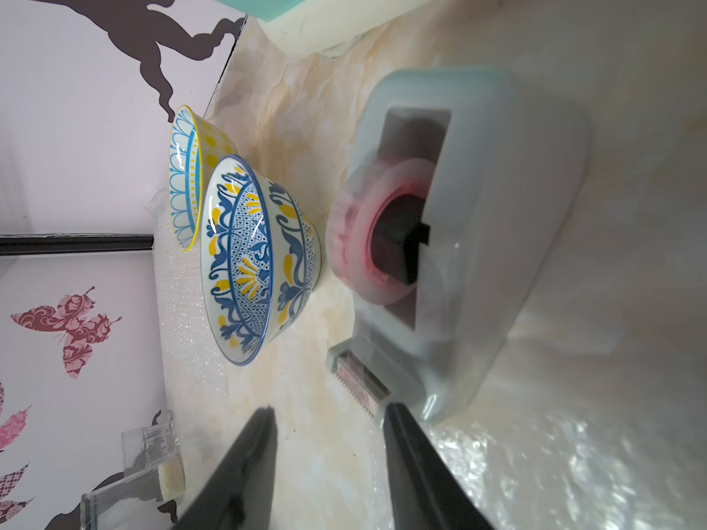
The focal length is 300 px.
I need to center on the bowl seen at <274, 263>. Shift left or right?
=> left
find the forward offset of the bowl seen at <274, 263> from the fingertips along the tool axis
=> about 7 cm
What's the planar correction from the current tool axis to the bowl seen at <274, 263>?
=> 3 cm to the left, 2 cm up
